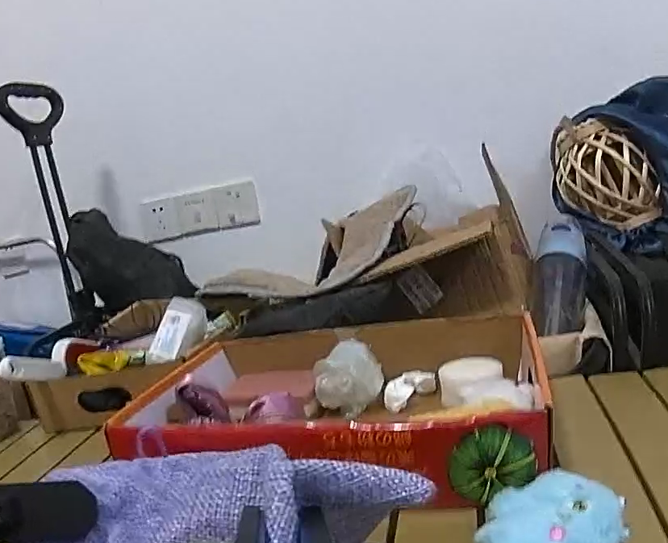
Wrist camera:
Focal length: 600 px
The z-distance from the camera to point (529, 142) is 1064mm.
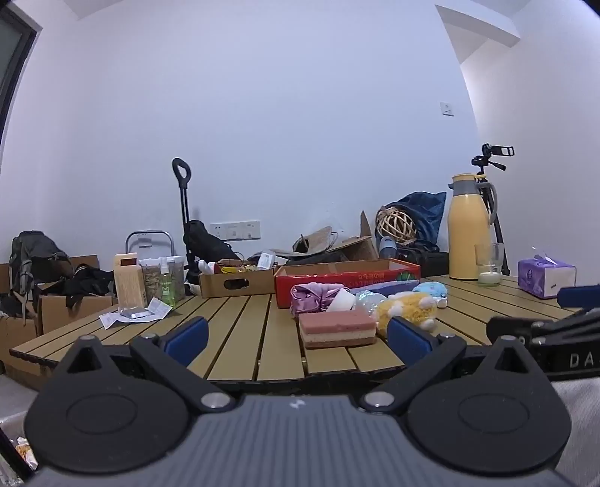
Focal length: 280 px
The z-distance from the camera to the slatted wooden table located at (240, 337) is 431mm.
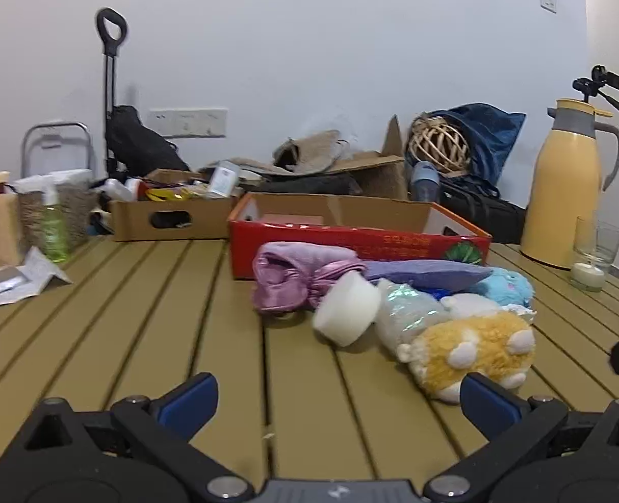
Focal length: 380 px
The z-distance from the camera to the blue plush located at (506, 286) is 386mm.
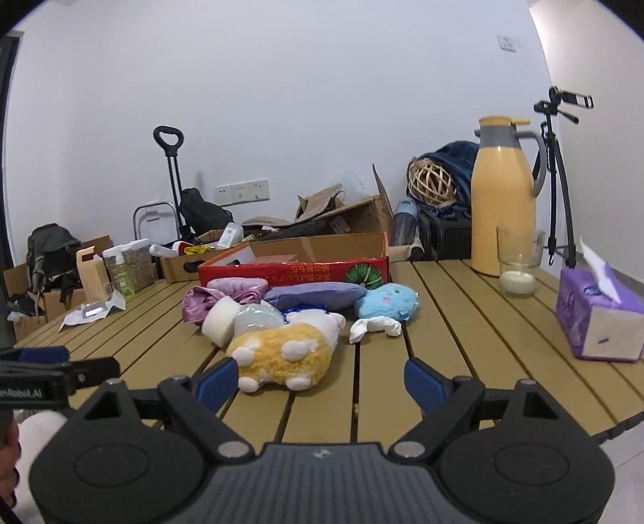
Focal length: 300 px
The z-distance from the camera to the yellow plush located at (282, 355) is 257mm.
